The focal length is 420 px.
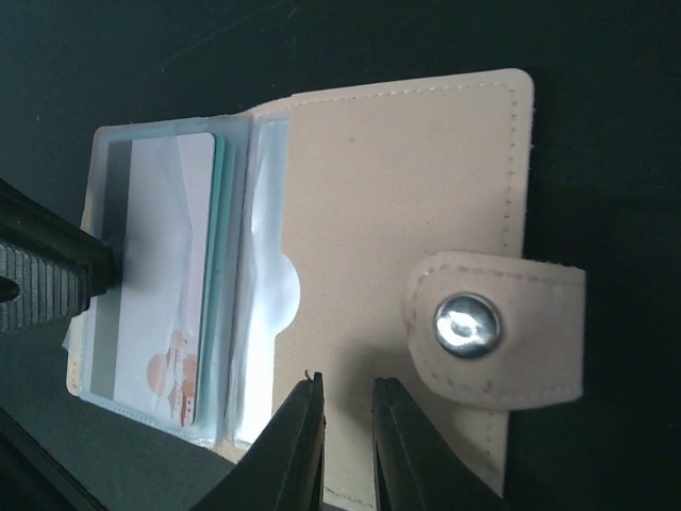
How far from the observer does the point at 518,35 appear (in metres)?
0.09

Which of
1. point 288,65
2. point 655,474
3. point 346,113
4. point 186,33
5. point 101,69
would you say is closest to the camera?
point 655,474

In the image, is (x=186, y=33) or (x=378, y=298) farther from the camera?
(x=186, y=33)

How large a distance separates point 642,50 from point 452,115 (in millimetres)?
38

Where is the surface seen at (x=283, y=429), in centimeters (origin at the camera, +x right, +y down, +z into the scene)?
(-0.9, 2.9, 6.9)

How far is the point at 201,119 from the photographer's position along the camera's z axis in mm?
133

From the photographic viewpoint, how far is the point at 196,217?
0.12m

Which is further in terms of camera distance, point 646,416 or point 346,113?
point 346,113

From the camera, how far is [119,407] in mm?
141

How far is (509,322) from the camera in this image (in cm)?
7.7

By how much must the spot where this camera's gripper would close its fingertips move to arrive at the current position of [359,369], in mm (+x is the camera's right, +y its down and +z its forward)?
(3, -6, 4)

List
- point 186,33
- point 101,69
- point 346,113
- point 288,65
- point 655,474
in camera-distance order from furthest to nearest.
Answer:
point 101,69
point 186,33
point 288,65
point 346,113
point 655,474

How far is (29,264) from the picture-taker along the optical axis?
0.360ft

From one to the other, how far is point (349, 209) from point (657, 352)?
2.71 inches

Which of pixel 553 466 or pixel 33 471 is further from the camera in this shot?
pixel 33 471

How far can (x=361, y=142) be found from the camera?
0.10 metres

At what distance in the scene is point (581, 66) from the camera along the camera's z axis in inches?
3.40

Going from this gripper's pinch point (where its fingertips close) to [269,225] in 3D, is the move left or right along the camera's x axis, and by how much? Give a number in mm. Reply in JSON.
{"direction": "left", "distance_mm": 22}

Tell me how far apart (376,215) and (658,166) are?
0.06 m

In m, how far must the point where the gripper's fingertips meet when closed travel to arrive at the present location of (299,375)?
0.02

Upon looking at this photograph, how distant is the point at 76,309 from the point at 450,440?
10.6 centimetres

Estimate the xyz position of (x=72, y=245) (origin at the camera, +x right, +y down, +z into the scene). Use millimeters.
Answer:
(-82, -4, 129)

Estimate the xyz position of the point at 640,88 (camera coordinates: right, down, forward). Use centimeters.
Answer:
(6.0, -3.3, 8.1)

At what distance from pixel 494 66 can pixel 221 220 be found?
8.3cm

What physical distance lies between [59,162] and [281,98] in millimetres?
123

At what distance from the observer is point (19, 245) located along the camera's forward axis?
0.11 m

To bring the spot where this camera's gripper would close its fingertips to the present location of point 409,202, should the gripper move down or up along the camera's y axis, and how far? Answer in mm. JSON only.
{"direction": "up", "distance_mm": 46}
